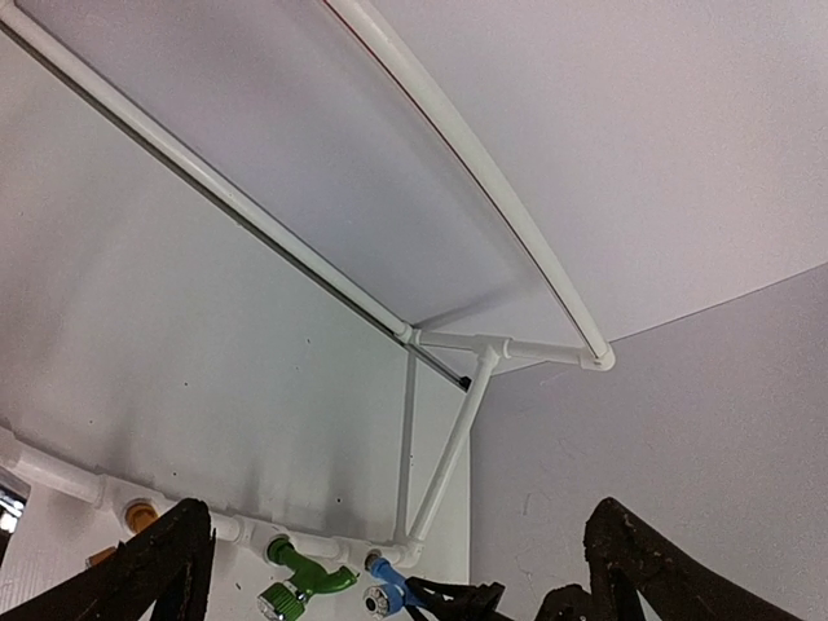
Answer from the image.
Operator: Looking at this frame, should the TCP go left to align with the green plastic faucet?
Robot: Yes.
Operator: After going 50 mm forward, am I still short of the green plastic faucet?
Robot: Yes.
